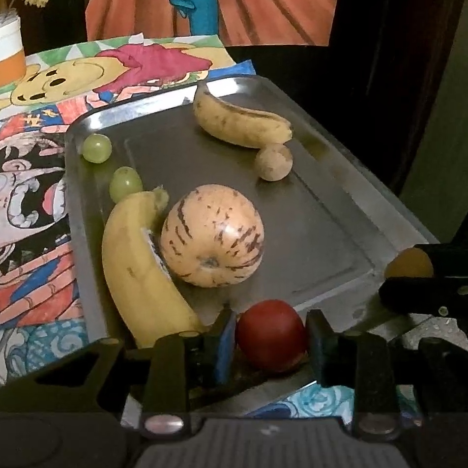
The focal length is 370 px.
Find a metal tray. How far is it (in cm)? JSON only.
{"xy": [334, 227], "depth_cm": 24.1}
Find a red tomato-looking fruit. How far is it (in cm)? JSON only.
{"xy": [271, 332], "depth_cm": 14.1}
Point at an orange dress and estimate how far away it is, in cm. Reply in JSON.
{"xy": [285, 8], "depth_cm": 76.5}
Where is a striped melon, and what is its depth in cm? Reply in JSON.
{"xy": [214, 232], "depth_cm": 17.2}
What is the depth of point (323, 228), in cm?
24.1
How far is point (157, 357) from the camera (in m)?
0.087
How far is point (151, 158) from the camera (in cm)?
28.4
